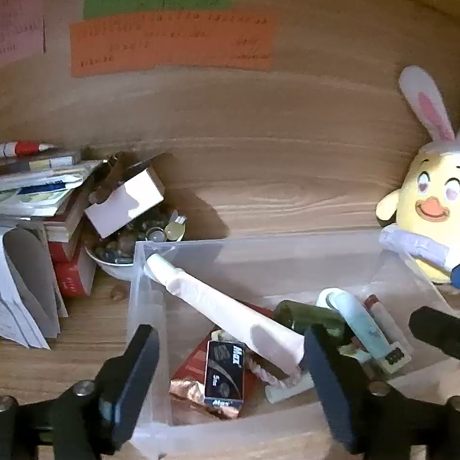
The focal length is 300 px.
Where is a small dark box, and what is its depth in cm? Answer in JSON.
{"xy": [225, 357], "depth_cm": 20.5}
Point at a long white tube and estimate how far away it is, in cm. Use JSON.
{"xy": [268, 338], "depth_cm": 21.2}
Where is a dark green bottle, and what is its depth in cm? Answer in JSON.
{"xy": [292, 314], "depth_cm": 22.2}
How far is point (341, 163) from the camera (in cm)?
35.0
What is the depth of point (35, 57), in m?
0.204
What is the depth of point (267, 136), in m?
0.315
